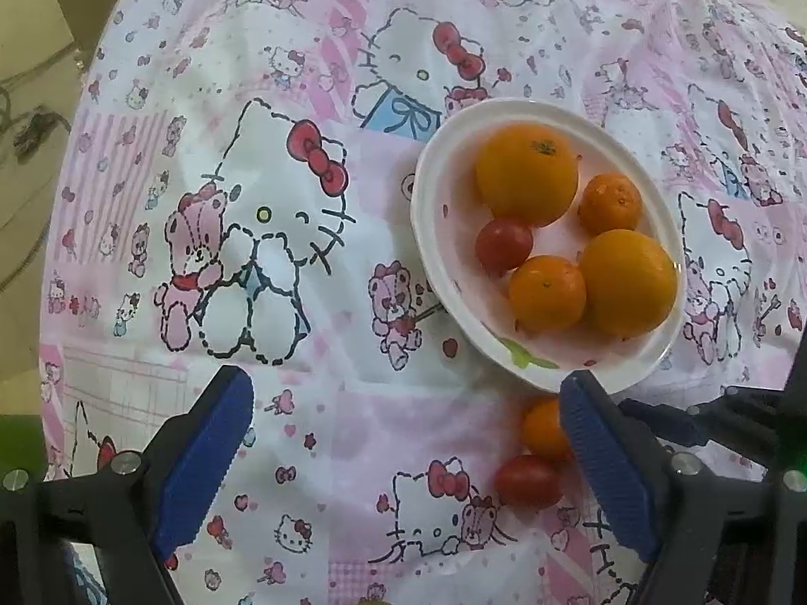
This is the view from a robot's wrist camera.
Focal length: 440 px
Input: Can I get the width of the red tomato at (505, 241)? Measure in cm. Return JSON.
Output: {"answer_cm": 3.4}
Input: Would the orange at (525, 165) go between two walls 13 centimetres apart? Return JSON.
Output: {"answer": true}
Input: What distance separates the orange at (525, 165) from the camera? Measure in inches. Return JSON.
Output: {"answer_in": 9.0}
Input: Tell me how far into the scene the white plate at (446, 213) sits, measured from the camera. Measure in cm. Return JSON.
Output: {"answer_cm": 25.1}
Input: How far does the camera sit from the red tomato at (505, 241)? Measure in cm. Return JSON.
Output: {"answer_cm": 23.4}
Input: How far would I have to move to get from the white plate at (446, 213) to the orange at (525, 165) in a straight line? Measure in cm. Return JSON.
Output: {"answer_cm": 5.4}
